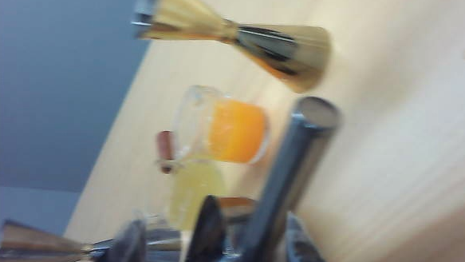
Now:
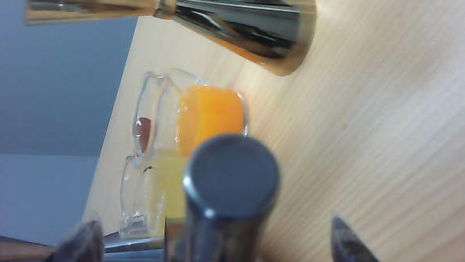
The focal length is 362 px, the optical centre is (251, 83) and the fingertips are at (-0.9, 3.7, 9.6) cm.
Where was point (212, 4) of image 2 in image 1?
[259, 35]
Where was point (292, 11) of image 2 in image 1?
[313, 45]
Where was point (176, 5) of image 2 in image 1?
[235, 34]
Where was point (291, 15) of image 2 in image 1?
[313, 48]
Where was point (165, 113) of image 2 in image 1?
[201, 122]
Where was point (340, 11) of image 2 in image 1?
[350, 47]
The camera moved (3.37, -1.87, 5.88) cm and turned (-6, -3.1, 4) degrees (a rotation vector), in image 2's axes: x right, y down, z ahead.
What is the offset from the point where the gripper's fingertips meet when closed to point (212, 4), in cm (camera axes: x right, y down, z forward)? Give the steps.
In image 1: (259, 35)
Lens distortion: small
Without the rotation = (259, 35) rotated by (6, 3.1, -4) degrees = (274, -6)
Parallax in x = 274 - 212 = 62 px
Pixels from centre = 274 - 251 = 23 px
Depth = (focal length × move right - pixels from centre × move ahead) / parallax = (362 × 3.37 - 23 × 5.88) / 62 = (1219.94 - 135.24) / 62 = 1084.7 / 62 = 17.5 cm
Right of the camera = (x - centre x) × depth / focal length = (212 - 251) × 17.5 / 362 = -1.9 cm
Down from the camera = (y - centre y) × depth / focal length = (4 - 83) × 17.5 / 362 = -3.8 cm
From the fingertips = (right, down, depth) - fingertips = (-1.9, -3.8, 17.5) - (-0.9, 3.7, 9.6) = (-1.0, -7.5, 7.9) cm
Between the fingers? no
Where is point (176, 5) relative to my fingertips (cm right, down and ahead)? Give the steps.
In image 1: (235, 34)
Lens distortion: small
Without the rotation = (235, 34) rotated by (6, 3.1, -4) degrees = (250, -5)
Parallax in x = 250 - 176 = 74 px
Pixels from centre = 250 - 251 = -1 px
Depth = (focal length × move right - pixels from centre × move ahead) / parallax = (362 × 3.37 - (-1) × 5.88) / 74 = (1219.94 - (-5.88)) / 74 = 1225.82 / 74 = 16.6 cm
Right of the camera = (x - centre x) × depth / focal length = (176 - 251) × 16.6 / 362 = -3.4 cm
Down from the camera = (y - centre y) × depth / focal length = (5 - 83) × 16.6 / 362 = -3.6 cm
From the fingertips = (right, down, depth) - fingertips = (-3.4, -3.6, 16.6) - (-0.9, 3.7, 9.6) = (-2.5, -7.3, 7.0) cm
Between the fingers? no
